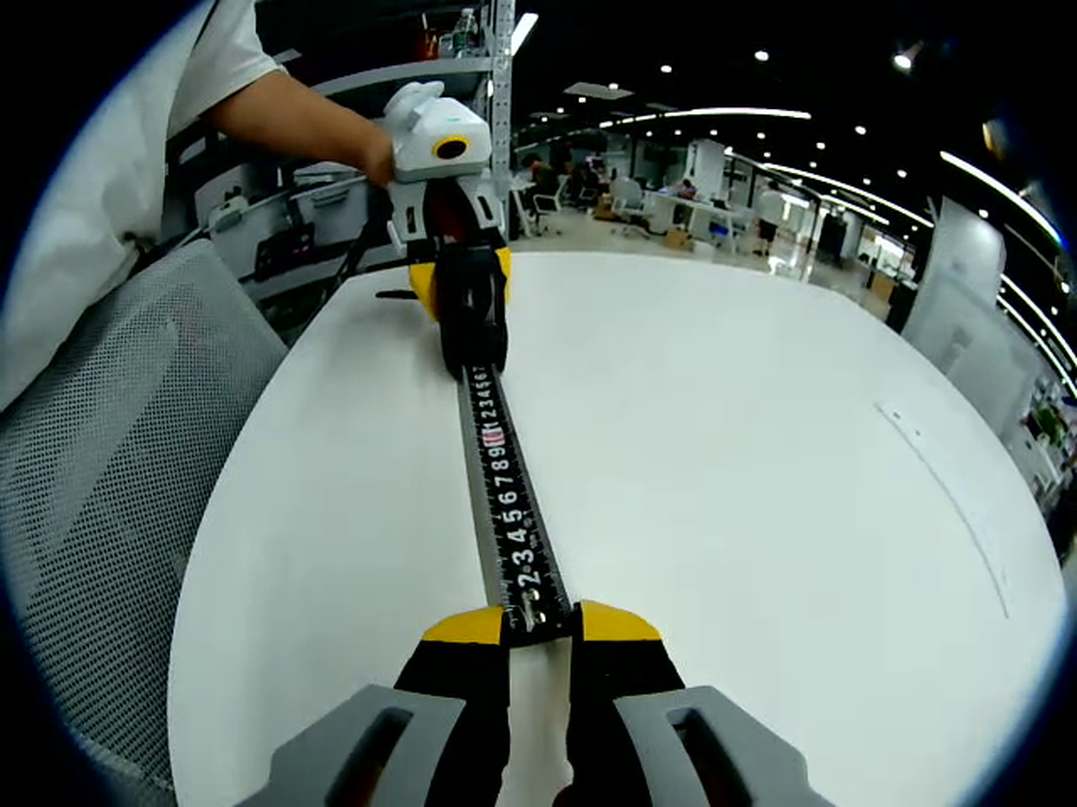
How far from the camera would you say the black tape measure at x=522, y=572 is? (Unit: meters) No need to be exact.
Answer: The depth is 0.12 m.
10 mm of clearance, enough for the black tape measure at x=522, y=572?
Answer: No
